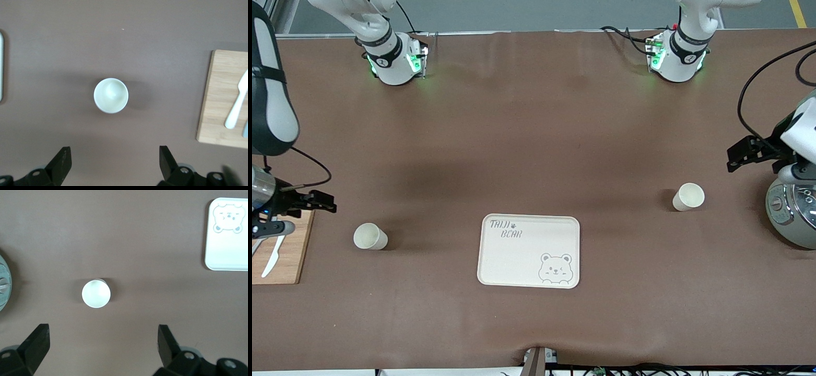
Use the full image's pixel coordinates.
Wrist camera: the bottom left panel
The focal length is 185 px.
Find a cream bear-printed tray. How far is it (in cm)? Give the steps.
Location: (232, 244)
Edges: (234, 270), (236, 197)
Apparent span = √((236 − 234)² + (270 − 197)²) = 73 px
True span ≈ 22.4 cm
Depth = focal length × true span / apparent span = 185 × 22.4 / 73 = 56.8 cm
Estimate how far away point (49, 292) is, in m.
0.579
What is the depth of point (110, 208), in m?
0.554
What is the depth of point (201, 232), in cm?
57.0
